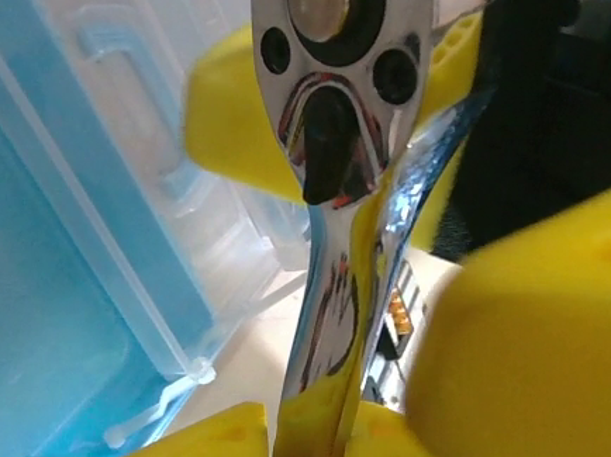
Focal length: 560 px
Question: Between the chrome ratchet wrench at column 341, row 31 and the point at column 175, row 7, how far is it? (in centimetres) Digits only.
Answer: 44.4

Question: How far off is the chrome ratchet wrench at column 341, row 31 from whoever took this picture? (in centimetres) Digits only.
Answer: 5.5

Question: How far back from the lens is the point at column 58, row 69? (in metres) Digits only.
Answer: 0.263

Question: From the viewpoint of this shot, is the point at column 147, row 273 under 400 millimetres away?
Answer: yes

